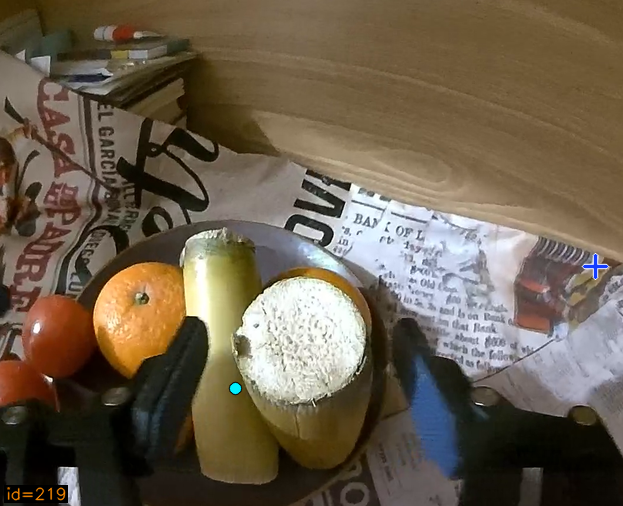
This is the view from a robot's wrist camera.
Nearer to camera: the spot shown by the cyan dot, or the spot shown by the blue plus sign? The spot shown by the cyan dot
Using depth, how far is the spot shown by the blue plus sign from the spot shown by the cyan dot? 12.0 in
